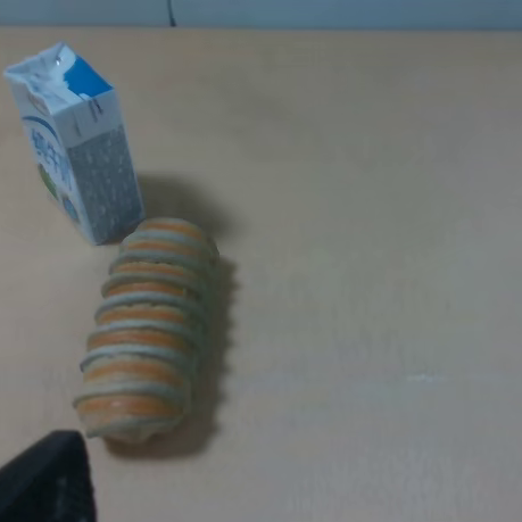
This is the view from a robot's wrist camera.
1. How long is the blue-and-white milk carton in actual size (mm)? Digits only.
134
